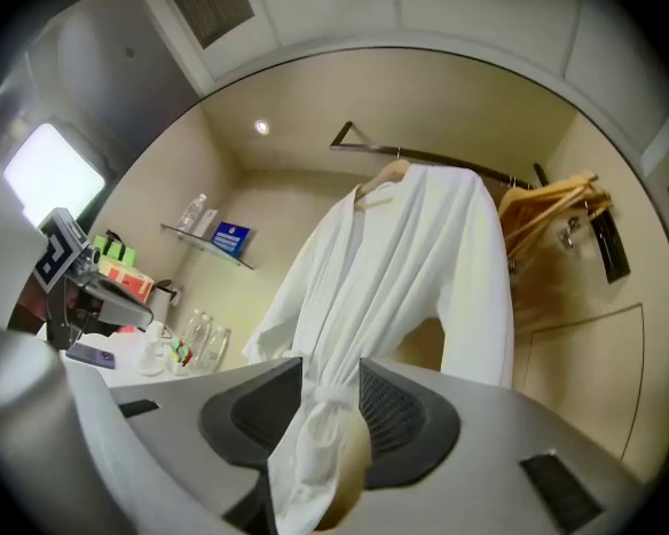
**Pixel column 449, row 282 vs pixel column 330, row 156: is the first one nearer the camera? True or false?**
True.

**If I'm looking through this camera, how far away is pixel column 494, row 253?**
18.8 cm.

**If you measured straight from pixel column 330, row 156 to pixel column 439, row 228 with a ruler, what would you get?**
76.9 cm.

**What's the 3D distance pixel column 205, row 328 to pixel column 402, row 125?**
119.3 cm.

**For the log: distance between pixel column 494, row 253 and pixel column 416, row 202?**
18.9 cm.

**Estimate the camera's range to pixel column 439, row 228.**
27.2 cm.

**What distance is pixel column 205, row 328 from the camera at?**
65.8 cm.

